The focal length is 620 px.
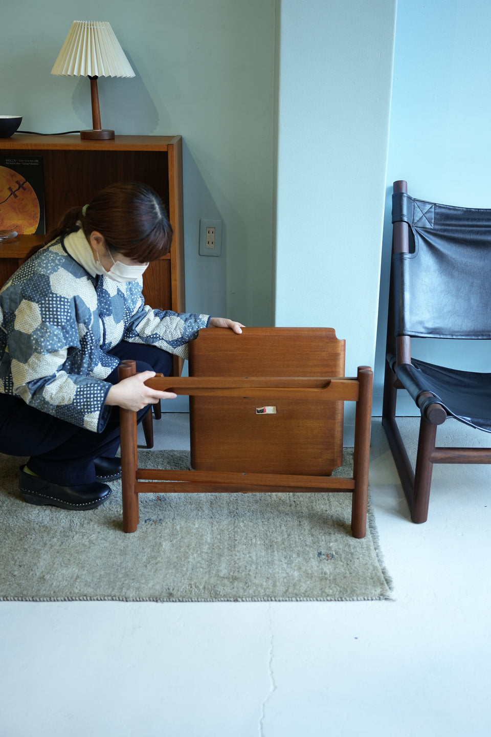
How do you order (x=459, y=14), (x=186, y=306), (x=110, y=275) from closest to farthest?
(x=110, y=275) < (x=459, y=14) < (x=186, y=306)

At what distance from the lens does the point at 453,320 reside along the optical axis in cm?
199

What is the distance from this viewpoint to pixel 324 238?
6.20 ft

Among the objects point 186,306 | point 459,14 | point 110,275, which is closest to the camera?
point 110,275

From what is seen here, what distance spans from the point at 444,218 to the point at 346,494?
937mm

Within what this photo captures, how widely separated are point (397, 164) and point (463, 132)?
9.1 inches

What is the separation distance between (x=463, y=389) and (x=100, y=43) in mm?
1526

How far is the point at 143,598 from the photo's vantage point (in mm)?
1413

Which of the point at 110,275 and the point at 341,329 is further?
the point at 341,329

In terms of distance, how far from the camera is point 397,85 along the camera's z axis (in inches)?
77.8

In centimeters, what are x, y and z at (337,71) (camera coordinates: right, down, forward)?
(26, -84, 174)

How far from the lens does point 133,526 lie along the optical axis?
163 centimetres

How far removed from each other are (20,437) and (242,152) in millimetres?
1199

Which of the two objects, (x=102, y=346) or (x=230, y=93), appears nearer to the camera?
(x=102, y=346)

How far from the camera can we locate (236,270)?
2.24 m

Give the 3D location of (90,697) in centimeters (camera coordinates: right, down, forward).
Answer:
(-30, 63, 118)

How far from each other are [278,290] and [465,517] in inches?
34.0

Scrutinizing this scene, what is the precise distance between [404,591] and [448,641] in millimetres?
156

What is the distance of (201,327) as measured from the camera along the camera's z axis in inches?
71.1

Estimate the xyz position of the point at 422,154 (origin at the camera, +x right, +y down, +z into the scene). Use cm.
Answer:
(59, -71, 205)

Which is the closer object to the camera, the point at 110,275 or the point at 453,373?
the point at 110,275

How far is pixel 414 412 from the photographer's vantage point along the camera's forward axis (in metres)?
2.33

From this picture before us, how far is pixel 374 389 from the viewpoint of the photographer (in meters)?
2.27
